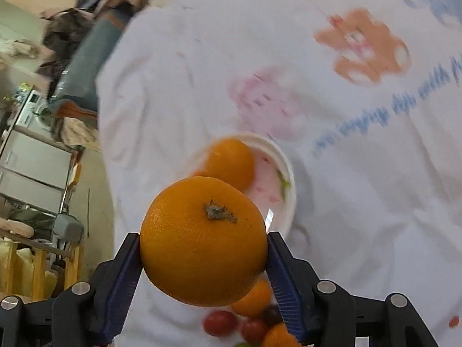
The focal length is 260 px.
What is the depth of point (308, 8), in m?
0.33
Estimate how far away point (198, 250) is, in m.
0.10
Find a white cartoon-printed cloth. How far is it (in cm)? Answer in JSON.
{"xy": [382, 42], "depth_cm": 23.1}
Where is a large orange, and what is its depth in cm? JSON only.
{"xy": [203, 242], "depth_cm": 9.7}
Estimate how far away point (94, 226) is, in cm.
171.1
